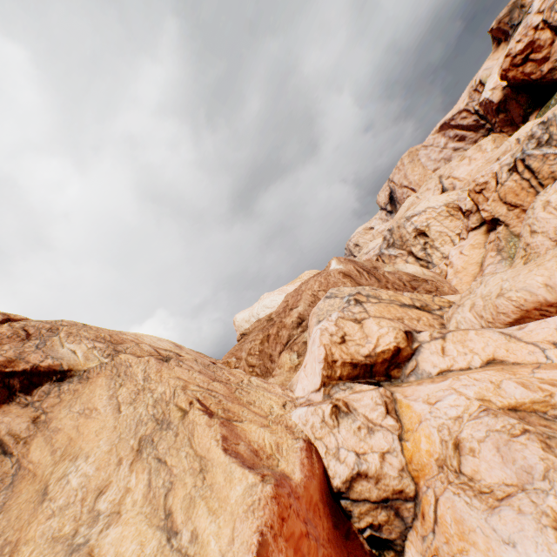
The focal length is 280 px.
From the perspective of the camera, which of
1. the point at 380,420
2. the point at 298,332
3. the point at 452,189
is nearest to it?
the point at 380,420

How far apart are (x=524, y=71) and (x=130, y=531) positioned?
81.9 metres

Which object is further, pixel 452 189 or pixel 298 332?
pixel 452 189

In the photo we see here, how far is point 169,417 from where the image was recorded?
9.62m

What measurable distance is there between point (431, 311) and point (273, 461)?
12333mm

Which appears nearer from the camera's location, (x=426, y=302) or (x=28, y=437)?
(x=28, y=437)

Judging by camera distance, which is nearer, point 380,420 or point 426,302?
point 380,420

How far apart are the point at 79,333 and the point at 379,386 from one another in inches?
628

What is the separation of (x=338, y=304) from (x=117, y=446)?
41.0 ft

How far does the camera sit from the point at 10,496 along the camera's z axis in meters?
8.14

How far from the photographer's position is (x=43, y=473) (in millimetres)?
8570

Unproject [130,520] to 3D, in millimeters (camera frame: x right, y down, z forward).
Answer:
(-3600, 5915, 6797)

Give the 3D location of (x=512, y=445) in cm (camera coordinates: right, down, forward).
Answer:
(593, 423, 707)

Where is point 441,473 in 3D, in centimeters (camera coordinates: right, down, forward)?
(488, 581, 832)

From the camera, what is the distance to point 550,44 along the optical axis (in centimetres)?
4812

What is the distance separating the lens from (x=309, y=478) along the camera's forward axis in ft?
29.7

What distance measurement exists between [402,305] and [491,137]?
5734cm

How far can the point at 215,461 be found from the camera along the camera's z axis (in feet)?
24.8

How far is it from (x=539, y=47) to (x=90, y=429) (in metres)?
80.5

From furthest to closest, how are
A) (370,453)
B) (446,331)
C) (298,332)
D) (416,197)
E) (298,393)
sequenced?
(416,197) → (298,332) → (298,393) → (446,331) → (370,453)

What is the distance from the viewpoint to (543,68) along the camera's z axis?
50094mm

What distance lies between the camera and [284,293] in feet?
119

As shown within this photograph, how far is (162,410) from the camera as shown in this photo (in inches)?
392
